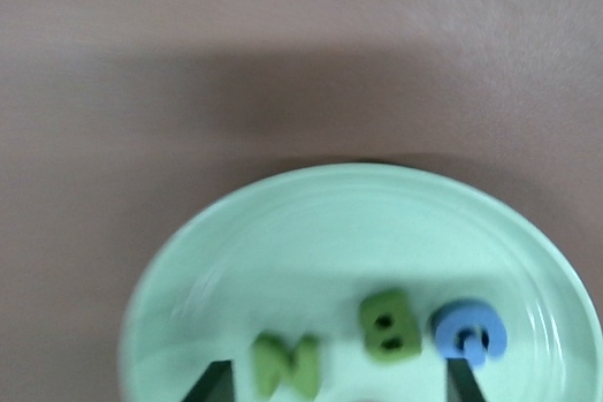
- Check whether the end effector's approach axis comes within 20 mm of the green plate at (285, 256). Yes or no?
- No.
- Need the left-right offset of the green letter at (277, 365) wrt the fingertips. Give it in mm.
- 30 mm to the left.
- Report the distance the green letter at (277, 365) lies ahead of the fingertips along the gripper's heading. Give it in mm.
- 38 mm.
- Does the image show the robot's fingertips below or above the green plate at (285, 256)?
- Below.
